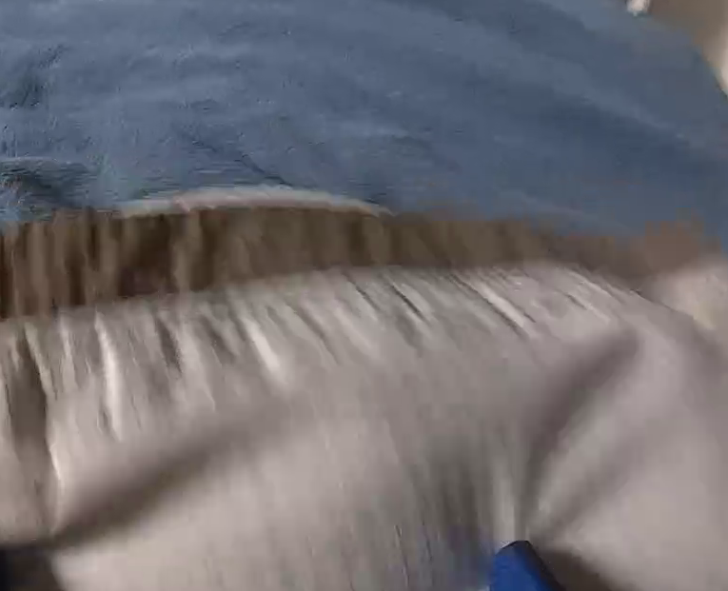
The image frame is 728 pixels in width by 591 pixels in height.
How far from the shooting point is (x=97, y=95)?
1.062 ft

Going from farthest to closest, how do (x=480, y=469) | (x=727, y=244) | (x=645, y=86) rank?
(x=645, y=86), (x=727, y=244), (x=480, y=469)

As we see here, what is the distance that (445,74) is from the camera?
0.407m

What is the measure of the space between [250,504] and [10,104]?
31.1 centimetres

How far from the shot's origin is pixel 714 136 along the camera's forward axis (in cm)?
38.0

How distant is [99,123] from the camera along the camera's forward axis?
0.995 ft

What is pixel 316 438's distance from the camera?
0.361 ft

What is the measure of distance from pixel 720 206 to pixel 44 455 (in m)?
0.437

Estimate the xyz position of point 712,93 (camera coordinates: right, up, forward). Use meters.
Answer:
(0.411, 0.245, 0.568)

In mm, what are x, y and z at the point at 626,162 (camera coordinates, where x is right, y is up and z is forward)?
(190, 99, 386)

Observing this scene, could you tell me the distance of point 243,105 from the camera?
1.140ft

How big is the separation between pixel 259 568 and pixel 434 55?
39.9 centimetres

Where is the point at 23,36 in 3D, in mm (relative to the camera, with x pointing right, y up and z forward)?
(-237, 205, 355)

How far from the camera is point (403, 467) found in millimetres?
111

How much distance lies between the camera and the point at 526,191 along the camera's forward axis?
1.168 ft

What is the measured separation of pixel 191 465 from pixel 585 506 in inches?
3.33

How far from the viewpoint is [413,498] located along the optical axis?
108 mm

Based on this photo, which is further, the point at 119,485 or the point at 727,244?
the point at 727,244

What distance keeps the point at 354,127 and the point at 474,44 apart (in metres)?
0.152

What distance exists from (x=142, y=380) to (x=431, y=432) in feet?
0.194

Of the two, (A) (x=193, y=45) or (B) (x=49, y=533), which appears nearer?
(B) (x=49, y=533)

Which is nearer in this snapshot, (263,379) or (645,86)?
(263,379)

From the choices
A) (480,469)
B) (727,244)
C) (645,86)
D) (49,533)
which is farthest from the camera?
(645,86)
